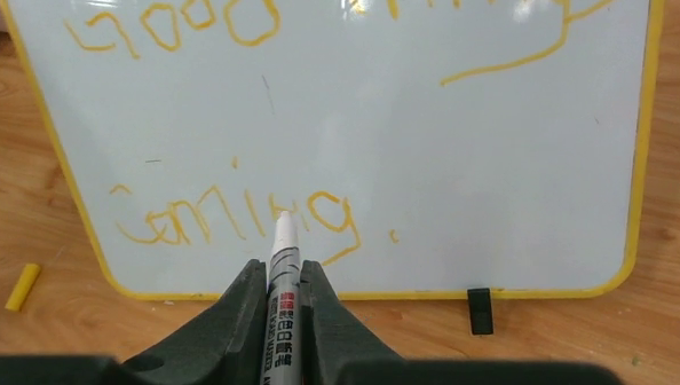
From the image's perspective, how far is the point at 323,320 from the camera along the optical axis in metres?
0.10

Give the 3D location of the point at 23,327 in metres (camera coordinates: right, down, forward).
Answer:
(-0.265, 0.113, 0.389)

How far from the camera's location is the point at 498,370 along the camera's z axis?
3.5 centimetres

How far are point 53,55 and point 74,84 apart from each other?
20 millimetres

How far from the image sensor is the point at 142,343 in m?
0.36

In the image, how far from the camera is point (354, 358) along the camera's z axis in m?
0.08

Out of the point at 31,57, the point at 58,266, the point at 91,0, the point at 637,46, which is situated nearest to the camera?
the point at 637,46

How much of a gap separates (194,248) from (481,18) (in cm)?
22.3

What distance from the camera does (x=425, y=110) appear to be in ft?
0.87

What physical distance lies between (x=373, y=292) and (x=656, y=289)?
17.4 centimetres

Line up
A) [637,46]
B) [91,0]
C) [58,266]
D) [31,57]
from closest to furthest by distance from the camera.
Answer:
1. [637,46]
2. [91,0]
3. [31,57]
4. [58,266]

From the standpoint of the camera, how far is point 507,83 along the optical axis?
25.3 cm

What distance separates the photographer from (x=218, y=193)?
1.010 ft

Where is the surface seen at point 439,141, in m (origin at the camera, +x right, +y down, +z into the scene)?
(0.053, -0.027, 0.271)

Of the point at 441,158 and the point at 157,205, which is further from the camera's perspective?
the point at 157,205

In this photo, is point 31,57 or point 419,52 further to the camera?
point 31,57

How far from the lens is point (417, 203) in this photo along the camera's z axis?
28.8 cm

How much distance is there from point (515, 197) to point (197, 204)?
0.19 m

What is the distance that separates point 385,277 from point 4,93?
53.1cm

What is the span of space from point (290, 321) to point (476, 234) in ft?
0.65

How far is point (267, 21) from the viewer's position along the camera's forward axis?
260 millimetres

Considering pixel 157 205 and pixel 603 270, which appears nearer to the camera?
pixel 603 270

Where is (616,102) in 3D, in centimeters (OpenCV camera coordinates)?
(13.4, -4.4, 24.9)
